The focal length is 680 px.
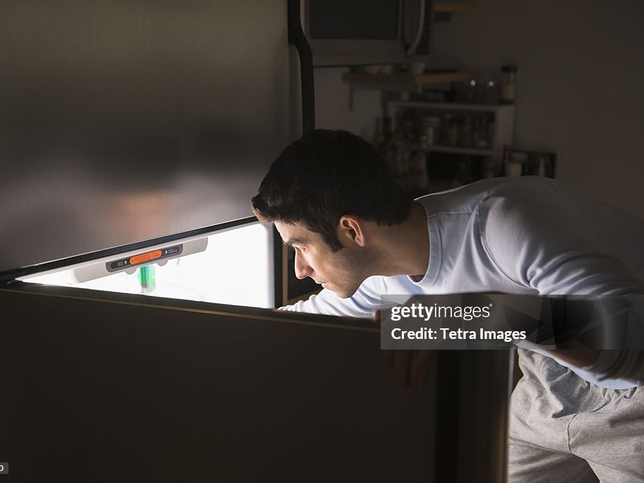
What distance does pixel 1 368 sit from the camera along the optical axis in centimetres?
80

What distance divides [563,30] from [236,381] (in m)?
2.88

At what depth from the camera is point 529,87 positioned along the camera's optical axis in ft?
10.5

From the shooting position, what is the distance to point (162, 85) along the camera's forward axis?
3.28 feet

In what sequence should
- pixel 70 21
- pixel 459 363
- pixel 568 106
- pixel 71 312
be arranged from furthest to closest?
1. pixel 568 106
2. pixel 70 21
3. pixel 71 312
4. pixel 459 363

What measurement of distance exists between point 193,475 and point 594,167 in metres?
2.85

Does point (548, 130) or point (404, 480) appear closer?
point (404, 480)

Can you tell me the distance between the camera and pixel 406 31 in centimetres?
166

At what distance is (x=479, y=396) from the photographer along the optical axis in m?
0.61

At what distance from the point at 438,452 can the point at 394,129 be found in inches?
113

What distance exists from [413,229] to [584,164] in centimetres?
227

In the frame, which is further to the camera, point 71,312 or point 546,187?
point 546,187

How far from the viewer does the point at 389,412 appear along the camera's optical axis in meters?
0.62

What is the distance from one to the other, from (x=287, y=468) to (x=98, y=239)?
0.45 meters

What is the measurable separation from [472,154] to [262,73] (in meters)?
2.27

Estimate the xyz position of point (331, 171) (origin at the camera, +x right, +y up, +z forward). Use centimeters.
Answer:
(2, 12, 114)

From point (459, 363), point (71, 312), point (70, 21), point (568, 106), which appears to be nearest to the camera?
point (459, 363)

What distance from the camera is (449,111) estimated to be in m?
3.35

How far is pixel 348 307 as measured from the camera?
129 centimetres

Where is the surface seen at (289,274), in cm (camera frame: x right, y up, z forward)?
(-7, -7, 152)

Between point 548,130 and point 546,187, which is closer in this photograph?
point 546,187

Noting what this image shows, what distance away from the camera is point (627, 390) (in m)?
1.19

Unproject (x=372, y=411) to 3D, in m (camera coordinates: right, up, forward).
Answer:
(0.05, -0.16, 0.62)
